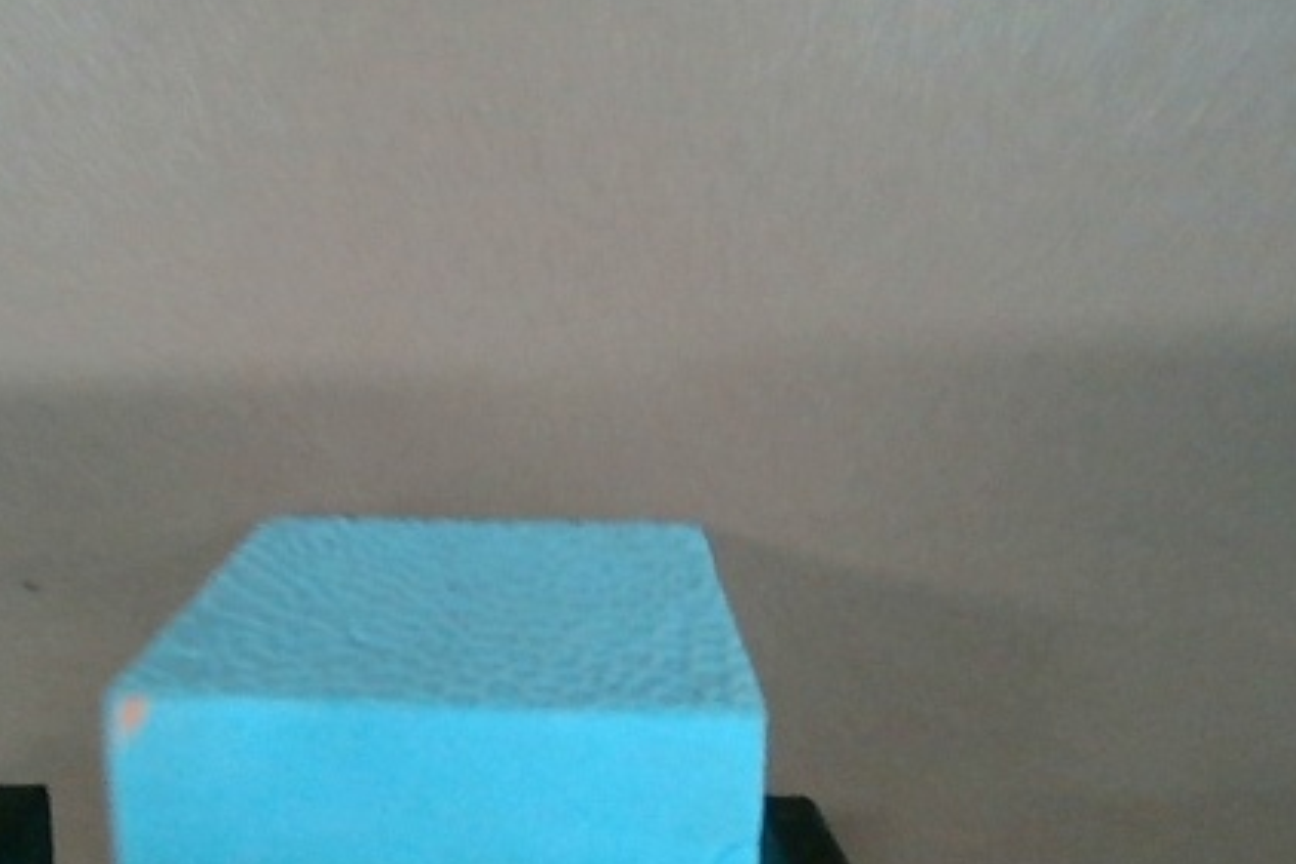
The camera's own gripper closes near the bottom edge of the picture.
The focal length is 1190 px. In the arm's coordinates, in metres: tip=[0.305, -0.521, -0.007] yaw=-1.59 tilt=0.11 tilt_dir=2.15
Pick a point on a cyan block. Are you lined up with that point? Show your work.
Cyan block: at (442, 795)
Where the gripper would land: (407, 841)
Error right in the picture ≈ 0.012 m
Error up in the picture ≈ 0.036 m
Picture right, in the arm's axes = (cos(yaw), sin(yaw)) = (cos(-1.59), sin(-1.59)) = (-0.019, -1.000)
Picture up, in the arm's axes = (-sin(yaw), cos(yaw)) = (1.000, -0.019)
Move = error right * picture right + error up * picture up = 0.012 * (-0.019, -1.000) + 0.036 * (1.000, -0.019) = (0.036, -0.013) m
Target = tip + move = (0.305, -0.521) + (0.036, -0.013) = (0.341, -0.534) m
Distance to move = sqrt(0.036^2 + (-0.013)^2) = 0.038 m
Lined up (within 0.02 m)? 0.038 >= 0.02, so no
